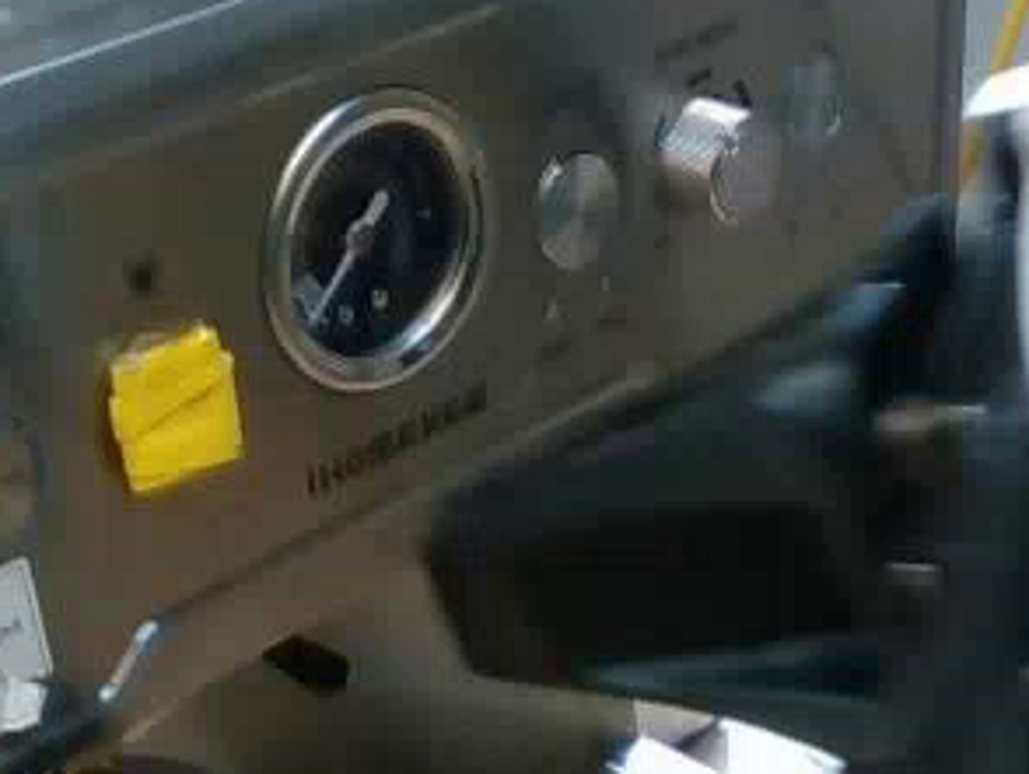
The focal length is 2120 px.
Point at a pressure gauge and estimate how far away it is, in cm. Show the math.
Pixel: (379, 194)
Endpoints: (374, 96), (374, 387)
Span in pixels = 387 − 96 = 291 px
Real span ≈ 4.4 cm
Depth = focal length × real span / span in pixels = 2120 × 4.4 / 291 = 32.1 cm
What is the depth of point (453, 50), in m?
0.318
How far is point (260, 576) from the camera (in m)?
0.324
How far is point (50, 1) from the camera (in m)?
0.286
